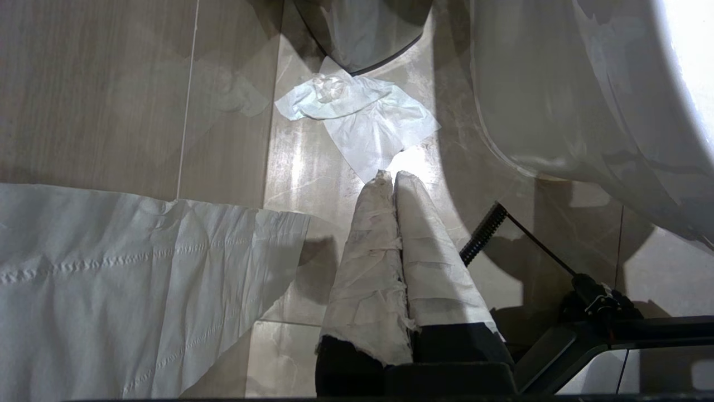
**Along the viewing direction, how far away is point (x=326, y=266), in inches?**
Approximately 24.3 in.

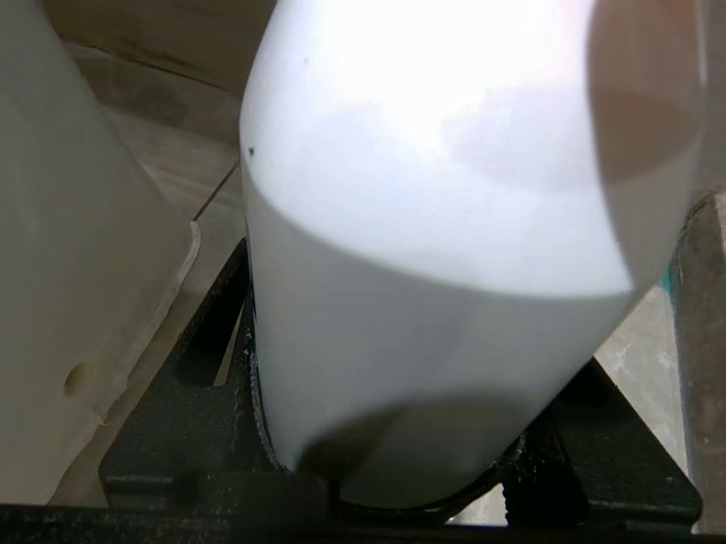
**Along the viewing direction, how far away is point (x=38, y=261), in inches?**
Approximately 7.4 in.

